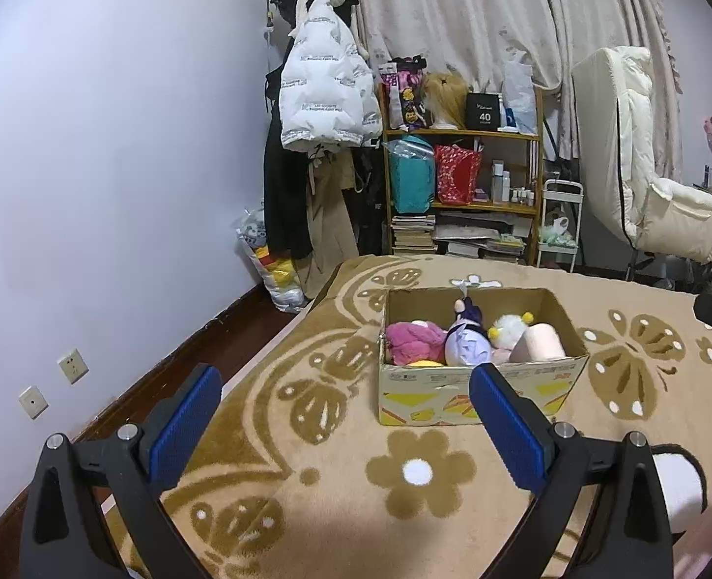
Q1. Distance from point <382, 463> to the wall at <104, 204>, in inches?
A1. They're about 39.4 inches apart.

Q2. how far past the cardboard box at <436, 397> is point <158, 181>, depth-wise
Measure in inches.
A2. Around 21.5 inches, I think.

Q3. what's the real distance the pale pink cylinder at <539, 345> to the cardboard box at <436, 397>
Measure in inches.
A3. They're about 5.0 inches apart.

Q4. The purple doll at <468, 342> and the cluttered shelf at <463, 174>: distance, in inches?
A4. Close to 42.5 inches.

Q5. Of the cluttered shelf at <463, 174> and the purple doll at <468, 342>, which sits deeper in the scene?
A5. The cluttered shelf sits farther back.

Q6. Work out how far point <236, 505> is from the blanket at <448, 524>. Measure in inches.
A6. That's roughly 8.8 inches.

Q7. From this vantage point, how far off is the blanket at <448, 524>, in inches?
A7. Estimated at 8.6 inches.

